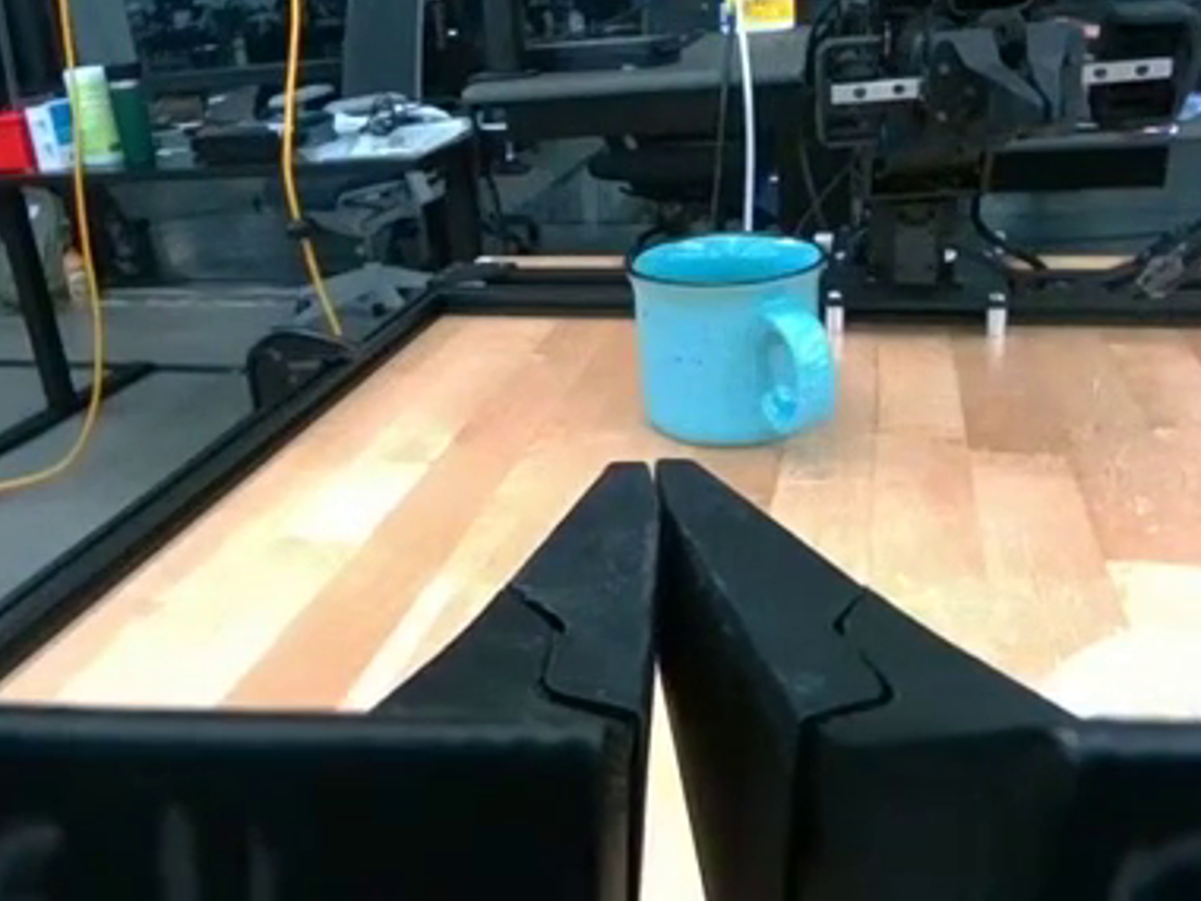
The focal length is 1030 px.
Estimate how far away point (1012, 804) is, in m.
0.038
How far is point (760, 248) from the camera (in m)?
0.581
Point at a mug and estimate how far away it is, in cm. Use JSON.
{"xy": [731, 333], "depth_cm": 52.2}
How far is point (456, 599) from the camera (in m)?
0.443
